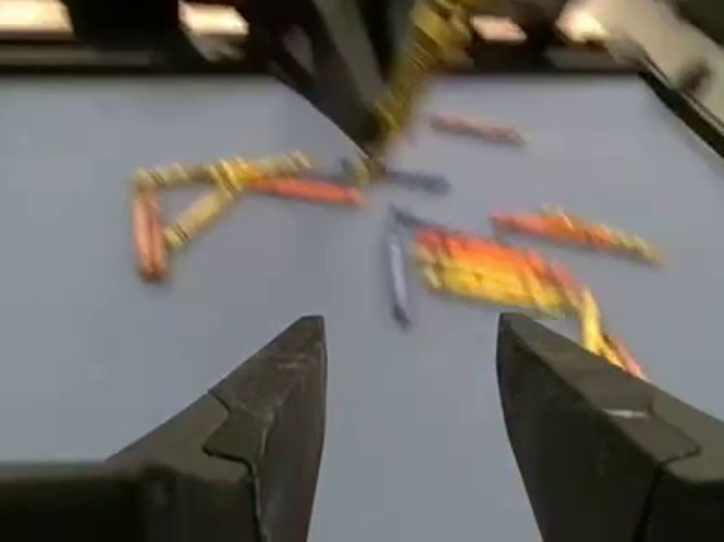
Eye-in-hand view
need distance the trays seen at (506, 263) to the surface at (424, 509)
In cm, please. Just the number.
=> 19.0
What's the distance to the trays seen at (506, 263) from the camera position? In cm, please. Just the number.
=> 42.8
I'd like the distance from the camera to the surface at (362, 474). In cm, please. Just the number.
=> 31.2
